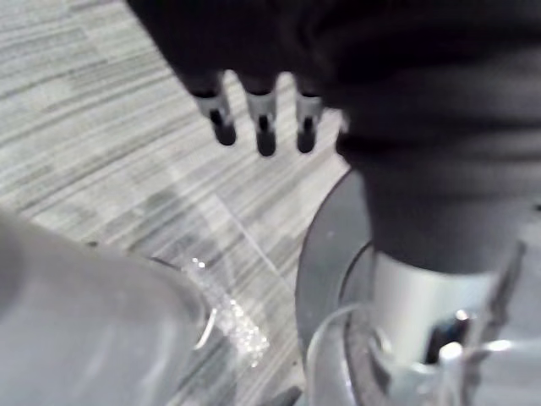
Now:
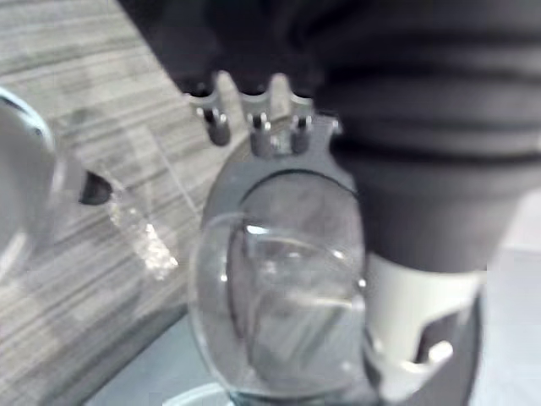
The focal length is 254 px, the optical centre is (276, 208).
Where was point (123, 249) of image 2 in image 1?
[212, 336]
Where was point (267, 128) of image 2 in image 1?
moved
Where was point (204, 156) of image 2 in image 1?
[277, 212]
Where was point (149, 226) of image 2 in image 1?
[233, 302]
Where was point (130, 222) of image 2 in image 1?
[214, 303]
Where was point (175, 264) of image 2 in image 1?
[268, 343]
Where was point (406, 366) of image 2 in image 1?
on the gripper
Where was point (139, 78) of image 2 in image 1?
[202, 149]
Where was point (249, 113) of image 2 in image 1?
moved
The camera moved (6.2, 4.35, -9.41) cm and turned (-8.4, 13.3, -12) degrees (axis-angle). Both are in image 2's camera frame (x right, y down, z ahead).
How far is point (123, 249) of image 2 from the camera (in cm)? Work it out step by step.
Same point in image 1: (212, 336)
Lens distortion: small
With the camera's turn undone = (212, 336) rotated by (8.4, -13.3, 12) degrees = (127, 280)
Shift in y = 280 - 249 = 31 px
Pixels from centre = 280 - 208 = 72 px
Depth = (focal length · move down - pixels from centre · move ahead) / shift = (254 · 4.35 - 72 · (-9.41)) / 31 = (1104.9 - (-677.52)) / 31 = 1782.42 / 31 = 57.5 cm
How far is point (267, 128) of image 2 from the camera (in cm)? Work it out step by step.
Same point in image 1: it moved, so can't triangulate
Estimated depth ≈ 16.5 cm
